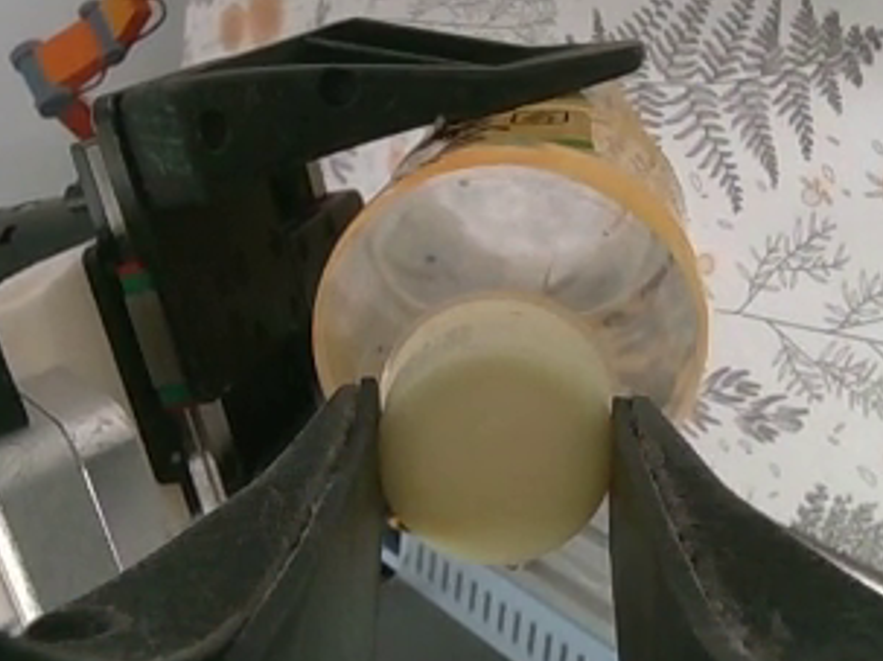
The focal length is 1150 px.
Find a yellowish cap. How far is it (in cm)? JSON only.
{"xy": [491, 429], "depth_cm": 13.7}
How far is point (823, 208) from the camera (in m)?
0.421
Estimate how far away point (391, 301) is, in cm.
17.1
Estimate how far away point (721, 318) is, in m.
0.459
